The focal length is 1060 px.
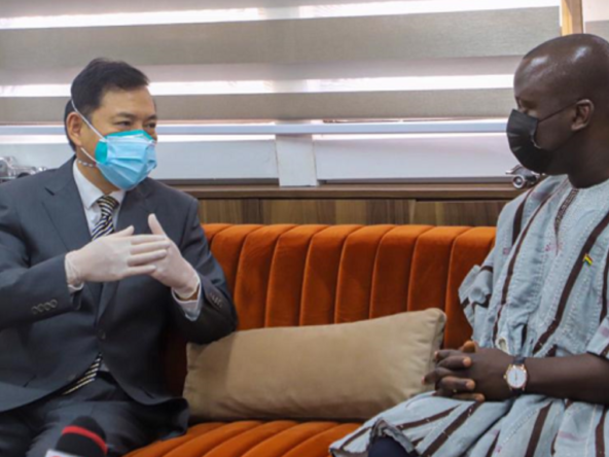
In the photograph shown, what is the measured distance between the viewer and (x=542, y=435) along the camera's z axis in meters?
2.17

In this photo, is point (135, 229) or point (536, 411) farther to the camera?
point (135, 229)

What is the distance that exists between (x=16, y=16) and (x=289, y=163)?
4.19ft

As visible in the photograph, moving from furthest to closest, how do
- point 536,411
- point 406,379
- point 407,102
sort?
point 407,102
point 406,379
point 536,411

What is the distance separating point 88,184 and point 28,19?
1429 mm

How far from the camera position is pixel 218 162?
398cm

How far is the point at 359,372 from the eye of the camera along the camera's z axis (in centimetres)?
284

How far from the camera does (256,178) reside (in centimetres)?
394

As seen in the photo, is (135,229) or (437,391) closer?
(437,391)

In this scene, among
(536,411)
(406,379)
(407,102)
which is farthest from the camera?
(407,102)

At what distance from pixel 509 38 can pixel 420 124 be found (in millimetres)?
409

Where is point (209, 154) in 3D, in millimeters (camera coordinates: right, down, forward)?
(-356, -275, 3989)

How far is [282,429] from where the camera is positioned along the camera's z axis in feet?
9.37

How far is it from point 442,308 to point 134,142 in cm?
97

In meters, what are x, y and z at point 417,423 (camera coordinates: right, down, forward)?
(0.25, 0.42, 2.31)

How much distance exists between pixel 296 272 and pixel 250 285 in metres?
0.15

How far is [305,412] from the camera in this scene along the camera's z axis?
9.55 ft

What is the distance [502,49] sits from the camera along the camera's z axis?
3453 mm

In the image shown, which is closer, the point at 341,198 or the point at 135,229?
the point at 135,229

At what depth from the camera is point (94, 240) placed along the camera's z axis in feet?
9.35

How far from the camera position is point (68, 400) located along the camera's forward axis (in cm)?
283

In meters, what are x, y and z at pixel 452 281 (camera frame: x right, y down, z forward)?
(0.41, 0.15, 2.95)

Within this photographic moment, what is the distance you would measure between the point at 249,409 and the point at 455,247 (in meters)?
0.73
